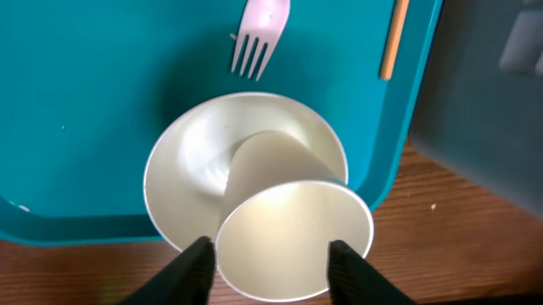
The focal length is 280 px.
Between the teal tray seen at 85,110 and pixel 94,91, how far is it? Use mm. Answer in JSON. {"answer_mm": 15}
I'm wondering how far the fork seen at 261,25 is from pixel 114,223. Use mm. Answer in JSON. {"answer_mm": 174}
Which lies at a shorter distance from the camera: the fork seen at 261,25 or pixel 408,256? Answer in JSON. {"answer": "fork seen at 261,25"}
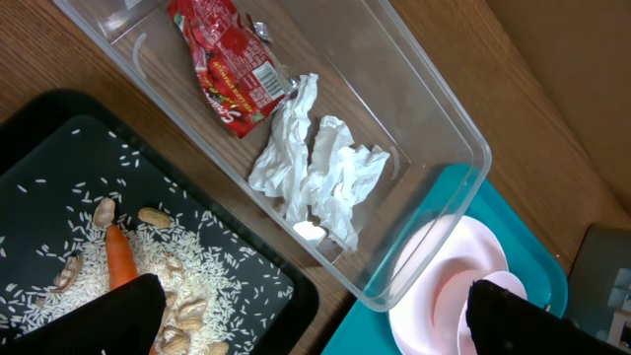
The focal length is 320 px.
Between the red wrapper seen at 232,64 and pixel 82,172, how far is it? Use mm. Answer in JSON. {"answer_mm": 150}
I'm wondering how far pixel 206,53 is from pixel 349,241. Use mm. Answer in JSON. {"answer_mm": 218}
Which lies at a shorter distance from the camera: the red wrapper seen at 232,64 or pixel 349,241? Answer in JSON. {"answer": "red wrapper seen at 232,64"}
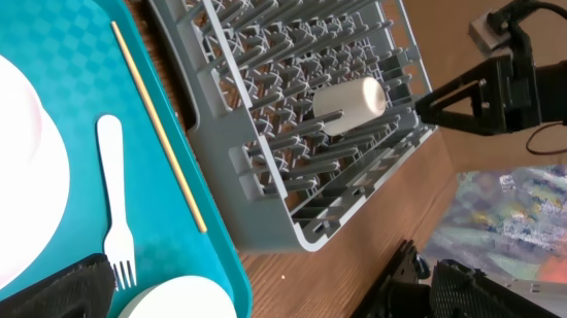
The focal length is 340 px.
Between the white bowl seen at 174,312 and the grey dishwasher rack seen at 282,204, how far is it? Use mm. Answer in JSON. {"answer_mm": 137}
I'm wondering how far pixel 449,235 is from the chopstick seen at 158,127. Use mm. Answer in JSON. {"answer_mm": 961}
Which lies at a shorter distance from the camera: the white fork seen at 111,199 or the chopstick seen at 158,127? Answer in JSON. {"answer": "white fork"}
